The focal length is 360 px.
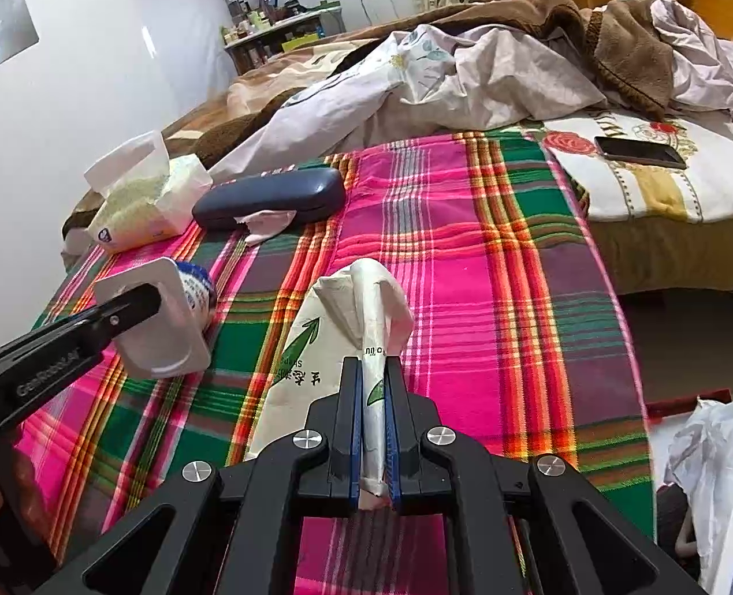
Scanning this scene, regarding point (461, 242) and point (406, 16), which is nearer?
point (461, 242)

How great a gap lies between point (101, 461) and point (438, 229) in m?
0.271

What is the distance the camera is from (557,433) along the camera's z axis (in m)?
0.123

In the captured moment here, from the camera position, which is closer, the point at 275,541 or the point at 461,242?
the point at 275,541

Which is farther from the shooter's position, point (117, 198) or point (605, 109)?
point (605, 109)

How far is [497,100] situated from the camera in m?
0.524

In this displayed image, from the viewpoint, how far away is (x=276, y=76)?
0.981 m

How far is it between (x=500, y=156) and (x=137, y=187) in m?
0.353

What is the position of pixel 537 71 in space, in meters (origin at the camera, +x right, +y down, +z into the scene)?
(0.316, -0.409, 0.499)

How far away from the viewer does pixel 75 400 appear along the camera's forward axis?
0.207m

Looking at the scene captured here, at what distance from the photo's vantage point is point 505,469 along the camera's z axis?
71 millimetres

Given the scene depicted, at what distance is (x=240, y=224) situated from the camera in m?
0.285

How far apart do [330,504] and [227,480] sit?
0.077 feet

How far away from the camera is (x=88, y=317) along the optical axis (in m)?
0.124

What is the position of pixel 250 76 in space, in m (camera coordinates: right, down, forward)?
(-0.385, -0.727, 0.968)

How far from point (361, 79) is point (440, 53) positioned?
16.2 centimetres

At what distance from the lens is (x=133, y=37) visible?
113.7cm

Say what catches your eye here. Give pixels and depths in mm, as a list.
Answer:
- crumpled paper bag (349, 314): 129 mm
- cup (164, 318): 165 mm
